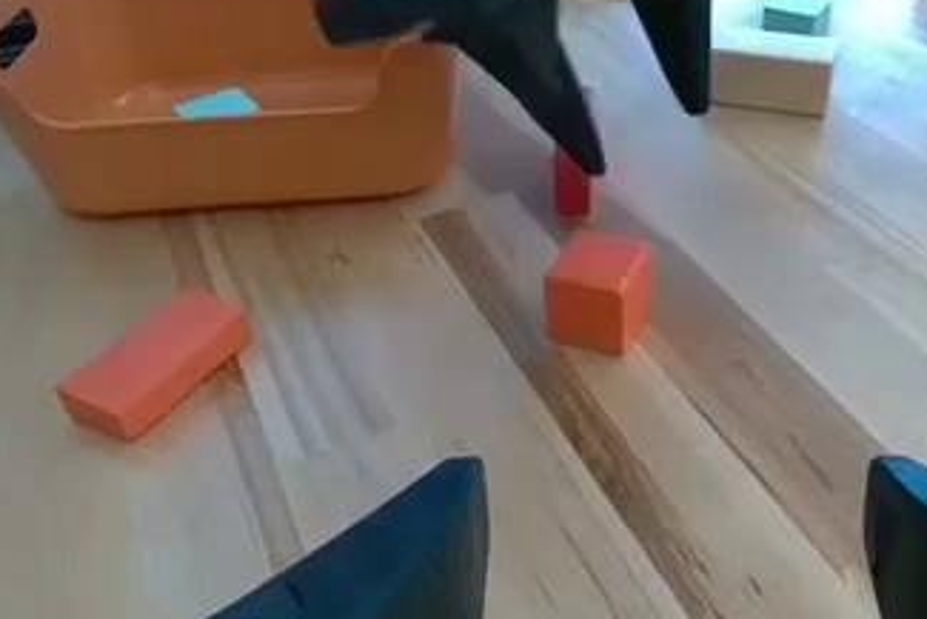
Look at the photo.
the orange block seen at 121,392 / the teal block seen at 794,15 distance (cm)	37.1
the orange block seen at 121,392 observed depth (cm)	30.4
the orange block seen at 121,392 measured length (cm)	6.2
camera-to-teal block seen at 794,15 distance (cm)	49.0
